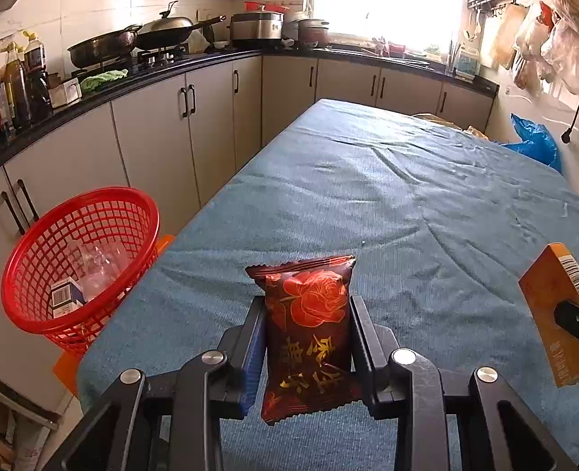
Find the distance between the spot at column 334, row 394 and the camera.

around 0.090 meters

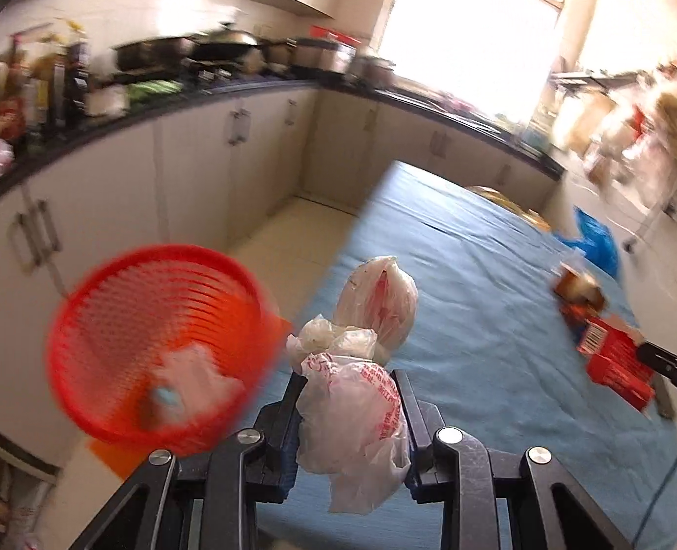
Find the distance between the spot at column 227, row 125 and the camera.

around 0.907 meters

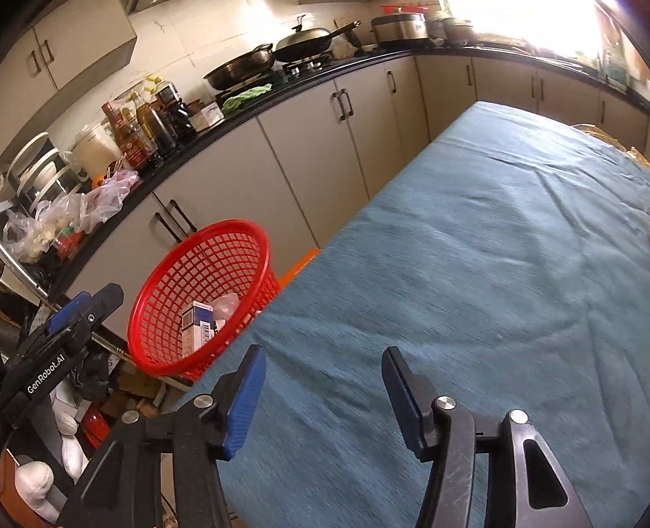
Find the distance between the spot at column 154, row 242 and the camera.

around 0.620 meters

